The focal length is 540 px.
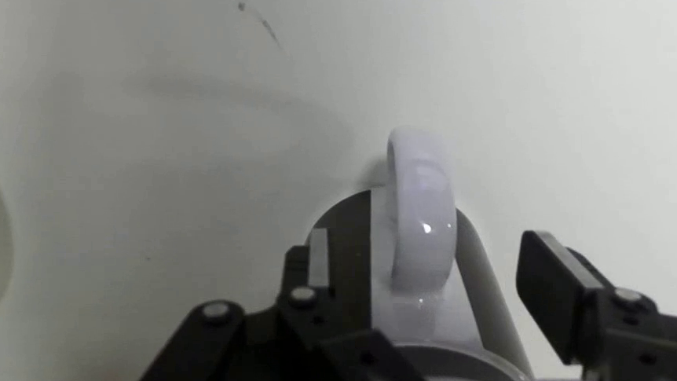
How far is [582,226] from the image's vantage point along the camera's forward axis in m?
0.246

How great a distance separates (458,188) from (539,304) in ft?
0.290

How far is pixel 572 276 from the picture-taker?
0.137 metres

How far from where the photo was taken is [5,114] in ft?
0.750

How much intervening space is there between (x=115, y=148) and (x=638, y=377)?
213mm

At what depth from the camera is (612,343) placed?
0.098 metres

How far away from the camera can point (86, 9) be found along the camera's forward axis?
0.682 feet

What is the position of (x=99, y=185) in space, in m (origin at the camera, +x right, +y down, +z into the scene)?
(-0.110, -0.003, 0.243)

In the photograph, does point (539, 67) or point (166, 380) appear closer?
point (166, 380)

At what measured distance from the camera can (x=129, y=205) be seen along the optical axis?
24.8 centimetres

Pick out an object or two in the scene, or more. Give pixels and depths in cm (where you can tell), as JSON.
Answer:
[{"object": "dark mug", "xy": [347, 228]}, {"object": "white handle", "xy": [422, 217], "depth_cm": 15.7}]

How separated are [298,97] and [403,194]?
0.081 meters

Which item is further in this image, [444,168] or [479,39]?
[479,39]

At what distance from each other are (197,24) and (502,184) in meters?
0.144

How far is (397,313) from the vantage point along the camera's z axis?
0.161 m

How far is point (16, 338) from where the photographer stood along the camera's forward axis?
28.9 cm

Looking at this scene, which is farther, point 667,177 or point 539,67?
point 667,177

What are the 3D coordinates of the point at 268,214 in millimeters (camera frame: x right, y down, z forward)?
(-33, 11, 248)
